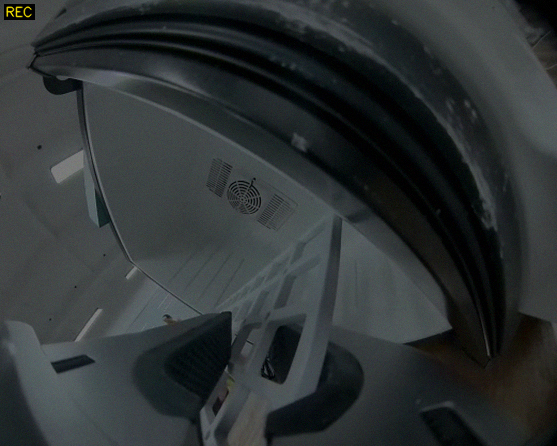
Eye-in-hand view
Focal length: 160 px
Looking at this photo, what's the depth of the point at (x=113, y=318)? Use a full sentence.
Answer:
The z-distance from the camera to the point at (x=113, y=318) is 2.300m.
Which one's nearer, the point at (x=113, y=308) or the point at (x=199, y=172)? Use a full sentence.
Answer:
Of the point at (x=113, y=308) and the point at (x=199, y=172), the lower depth value goes to the point at (x=199, y=172).
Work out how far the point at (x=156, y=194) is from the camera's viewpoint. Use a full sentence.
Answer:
In camera coordinates, the point at (x=156, y=194) has a depth of 0.248m.
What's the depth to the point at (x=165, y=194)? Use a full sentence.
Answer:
In this image, the depth of the point at (x=165, y=194) is roughly 0.274m.
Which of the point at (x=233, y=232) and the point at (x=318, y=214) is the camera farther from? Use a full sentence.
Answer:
Out of the point at (x=233, y=232) and the point at (x=318, y=214), the one further from the camera is the point at (x=233, y=232).
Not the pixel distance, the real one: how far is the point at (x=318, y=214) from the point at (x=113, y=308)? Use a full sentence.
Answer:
From the point at (x=318, y=214) to the point at (x=113, y=308) it is 5.012m.
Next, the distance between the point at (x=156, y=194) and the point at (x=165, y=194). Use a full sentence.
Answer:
The point at (x=165, y=194) lies at a distance from the point at (x=156, y=194) of about 0.026m.
